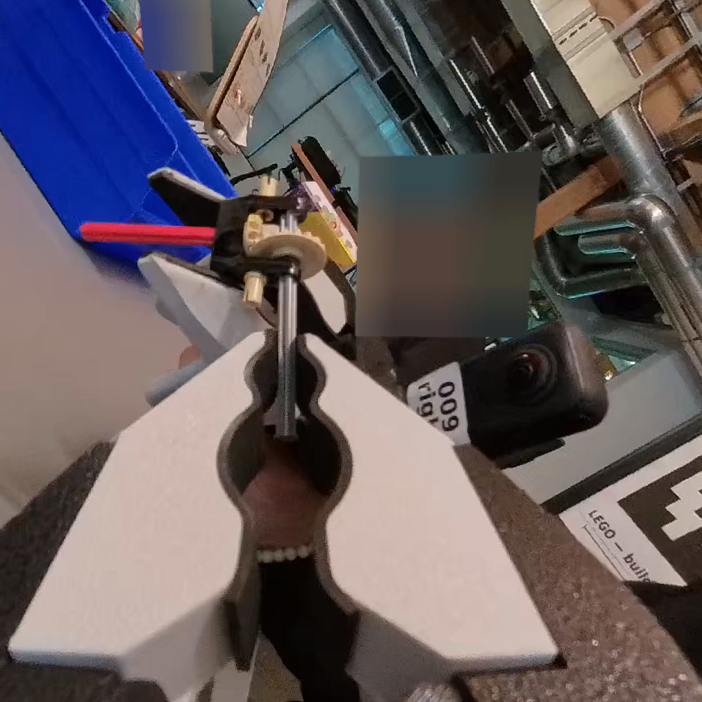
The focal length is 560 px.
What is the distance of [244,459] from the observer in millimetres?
99

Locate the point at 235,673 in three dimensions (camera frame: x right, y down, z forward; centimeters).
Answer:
(-5.5, 14.8, 23.8)

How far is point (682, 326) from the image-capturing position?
12.173 feet

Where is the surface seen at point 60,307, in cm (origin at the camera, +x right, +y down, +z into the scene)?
(-17.0, -2.3, 30.6)

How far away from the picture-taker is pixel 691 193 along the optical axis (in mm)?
4008

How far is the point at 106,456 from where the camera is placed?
8.8cm

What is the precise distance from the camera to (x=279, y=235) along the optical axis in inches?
5.66

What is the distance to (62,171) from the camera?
38.4cm

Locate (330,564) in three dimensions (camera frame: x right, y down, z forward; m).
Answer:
(-0.004, 0.029, 0.072)

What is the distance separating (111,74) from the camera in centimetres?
37.5

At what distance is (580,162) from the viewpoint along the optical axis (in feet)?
14.42

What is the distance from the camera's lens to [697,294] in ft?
11.61
